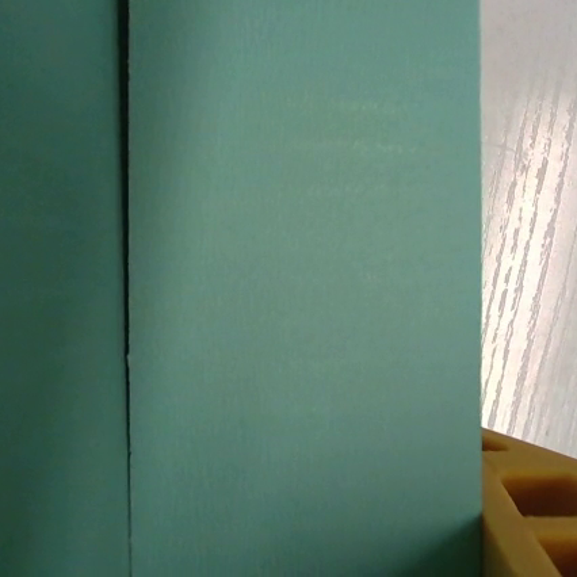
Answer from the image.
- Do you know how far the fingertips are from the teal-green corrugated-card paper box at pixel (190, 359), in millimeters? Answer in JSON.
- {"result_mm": 46}
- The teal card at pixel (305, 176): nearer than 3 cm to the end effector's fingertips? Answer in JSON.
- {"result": false}
